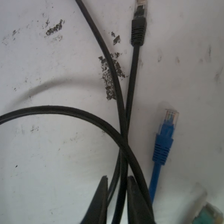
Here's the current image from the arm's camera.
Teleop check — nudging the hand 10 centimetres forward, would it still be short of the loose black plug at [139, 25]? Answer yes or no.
No.
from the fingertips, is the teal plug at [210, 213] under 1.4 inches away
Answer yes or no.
No.
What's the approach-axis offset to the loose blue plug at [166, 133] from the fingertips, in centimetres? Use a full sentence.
To be level with the loose blue plug at [166, 133], the gripper must still advance 2.8 centimetres.
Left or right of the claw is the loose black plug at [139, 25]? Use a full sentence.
The side of the gripper that the loose black plug at [139, 25] is on is the right.
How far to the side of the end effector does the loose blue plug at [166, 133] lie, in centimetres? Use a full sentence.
The left/right gap between the gripper fingers and the loose blue plug at [166, 133] measures 4.5 centimetres to the right.
